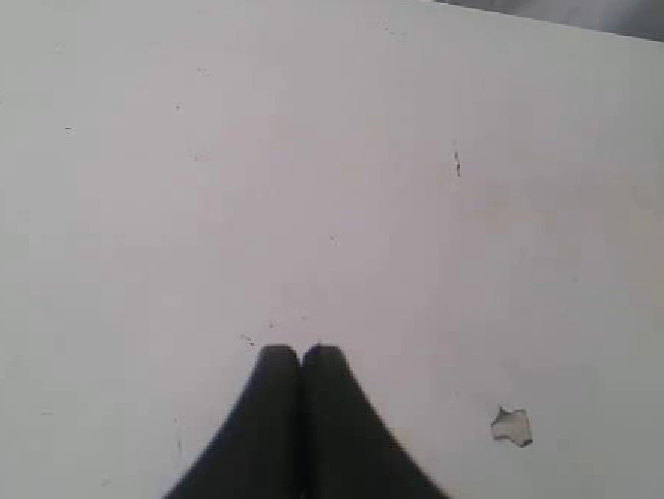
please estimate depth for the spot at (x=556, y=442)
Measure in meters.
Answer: That's 0.381 metres.
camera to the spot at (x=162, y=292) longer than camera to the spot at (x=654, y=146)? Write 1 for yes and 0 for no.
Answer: 0
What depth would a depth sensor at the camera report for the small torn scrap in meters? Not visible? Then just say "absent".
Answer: About 0.382 metres from the camera.
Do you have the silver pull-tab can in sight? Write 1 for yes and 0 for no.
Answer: 0
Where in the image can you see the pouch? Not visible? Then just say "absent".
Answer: absent
